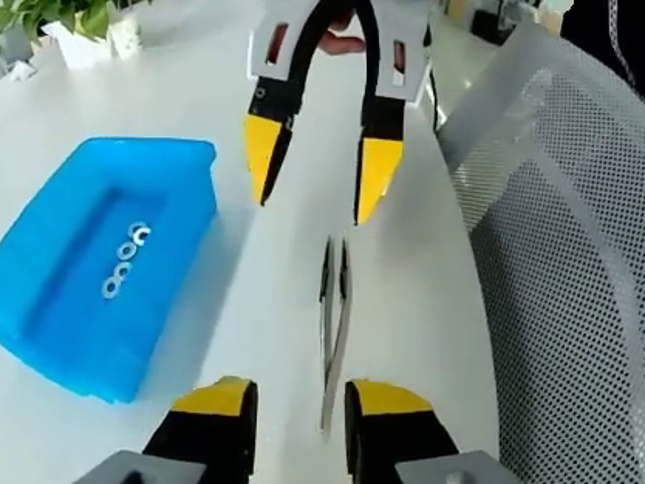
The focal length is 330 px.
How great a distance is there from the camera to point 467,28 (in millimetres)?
3669

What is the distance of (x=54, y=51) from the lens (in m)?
0.613

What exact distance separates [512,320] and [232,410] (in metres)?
0.206

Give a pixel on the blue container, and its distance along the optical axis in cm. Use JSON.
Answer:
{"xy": [53, 334], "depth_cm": 14.8}

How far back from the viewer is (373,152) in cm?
15.7

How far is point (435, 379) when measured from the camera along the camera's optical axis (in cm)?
16.2

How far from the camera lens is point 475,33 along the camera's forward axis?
3.643 metres

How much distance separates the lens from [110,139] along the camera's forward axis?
0.635 feet

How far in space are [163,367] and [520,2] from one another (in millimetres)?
5586

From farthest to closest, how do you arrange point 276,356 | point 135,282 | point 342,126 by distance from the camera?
point 342,126, point 276,356, point 135,282

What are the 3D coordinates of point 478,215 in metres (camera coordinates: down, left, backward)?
(-0.024, -0.148, -0.282)

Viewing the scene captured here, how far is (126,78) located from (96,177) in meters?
0.307

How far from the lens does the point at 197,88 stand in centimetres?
36.0

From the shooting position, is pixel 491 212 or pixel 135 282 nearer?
pixel 135 282

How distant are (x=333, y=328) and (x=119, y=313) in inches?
4.44

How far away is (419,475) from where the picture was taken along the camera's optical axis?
0.057m

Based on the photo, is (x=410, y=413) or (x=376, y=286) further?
(x=376, y=286)

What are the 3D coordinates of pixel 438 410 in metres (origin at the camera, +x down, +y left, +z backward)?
(0.090, -0.064, -0.151)
